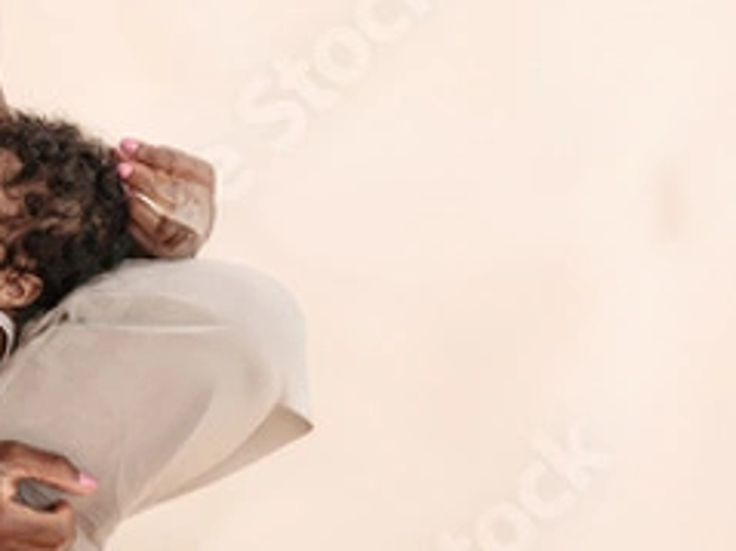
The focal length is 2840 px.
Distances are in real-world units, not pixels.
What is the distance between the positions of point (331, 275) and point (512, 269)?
26 centimetres

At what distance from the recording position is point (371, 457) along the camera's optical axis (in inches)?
133

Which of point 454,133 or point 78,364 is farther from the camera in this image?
point 454,133

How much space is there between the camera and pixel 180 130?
163 inches

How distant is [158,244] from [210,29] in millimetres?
1444

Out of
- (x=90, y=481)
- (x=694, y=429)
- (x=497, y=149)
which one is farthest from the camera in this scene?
(x=497, y=149)

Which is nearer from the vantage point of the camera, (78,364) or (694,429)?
(78,364)

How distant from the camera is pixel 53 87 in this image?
4144 mm

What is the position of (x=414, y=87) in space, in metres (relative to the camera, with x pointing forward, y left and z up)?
(4.28, -0.07, 0.28)

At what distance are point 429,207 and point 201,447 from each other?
1.32 metres

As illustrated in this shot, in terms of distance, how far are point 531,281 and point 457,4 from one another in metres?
0.62

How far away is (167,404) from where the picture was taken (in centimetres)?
277

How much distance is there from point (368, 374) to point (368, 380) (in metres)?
0.02

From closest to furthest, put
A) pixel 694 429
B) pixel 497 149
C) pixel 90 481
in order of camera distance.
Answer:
pixel 90 481, pixel 694 429, pixel 497 149

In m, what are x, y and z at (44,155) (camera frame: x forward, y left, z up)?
(2.81, 0.32, 0.12)

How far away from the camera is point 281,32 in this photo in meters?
4.29

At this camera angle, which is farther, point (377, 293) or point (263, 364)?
point (377, 293)

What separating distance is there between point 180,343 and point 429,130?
1536 mm

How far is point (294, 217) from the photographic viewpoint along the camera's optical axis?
13.3 feet

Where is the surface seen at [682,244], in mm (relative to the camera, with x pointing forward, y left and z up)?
(3991, -440, 43)

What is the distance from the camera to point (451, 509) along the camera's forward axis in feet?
10.6

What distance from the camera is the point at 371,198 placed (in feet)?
13.4

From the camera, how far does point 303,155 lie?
4159mm
